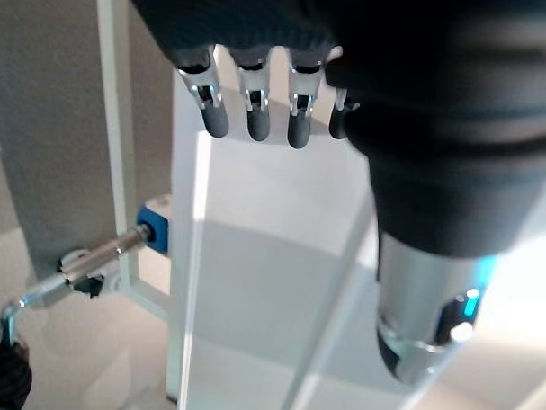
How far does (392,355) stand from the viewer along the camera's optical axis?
75 millimetres

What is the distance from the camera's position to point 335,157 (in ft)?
0.56

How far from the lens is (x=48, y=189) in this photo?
453 millimetres

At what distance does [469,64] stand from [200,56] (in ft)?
0.31

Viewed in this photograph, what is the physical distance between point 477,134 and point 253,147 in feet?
0.50

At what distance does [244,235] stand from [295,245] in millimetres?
41

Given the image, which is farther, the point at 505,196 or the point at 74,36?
the point at 74,36

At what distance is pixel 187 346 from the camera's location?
10.96 inches

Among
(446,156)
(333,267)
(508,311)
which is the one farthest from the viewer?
(333,267)

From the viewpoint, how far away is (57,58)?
41.6 centimetres

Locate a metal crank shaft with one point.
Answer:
(99, 258)

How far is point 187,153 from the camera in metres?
0.21

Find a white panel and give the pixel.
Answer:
(270, 264)

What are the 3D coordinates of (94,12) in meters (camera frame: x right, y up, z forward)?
(-0.255, 0.276, 0.436)

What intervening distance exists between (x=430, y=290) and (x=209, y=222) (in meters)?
0.18

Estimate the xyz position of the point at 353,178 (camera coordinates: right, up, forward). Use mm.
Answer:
(49, 16, 170)

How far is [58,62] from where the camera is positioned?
418 mm

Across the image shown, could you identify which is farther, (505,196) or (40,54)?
(40,54)

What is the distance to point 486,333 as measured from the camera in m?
0.15

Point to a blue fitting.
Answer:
(154, 229)
